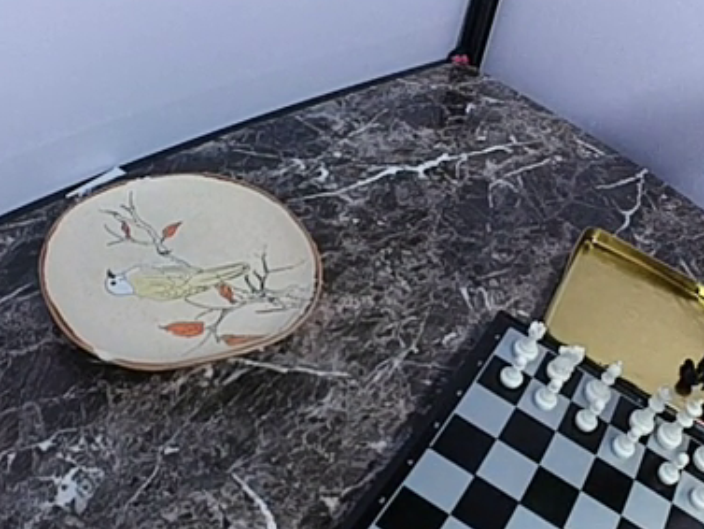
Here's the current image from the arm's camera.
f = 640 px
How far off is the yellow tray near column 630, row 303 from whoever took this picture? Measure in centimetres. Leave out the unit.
52.6

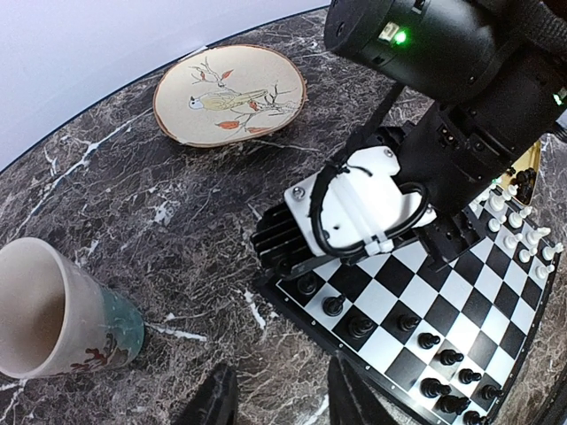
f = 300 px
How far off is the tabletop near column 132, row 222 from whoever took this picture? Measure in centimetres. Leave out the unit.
31.1

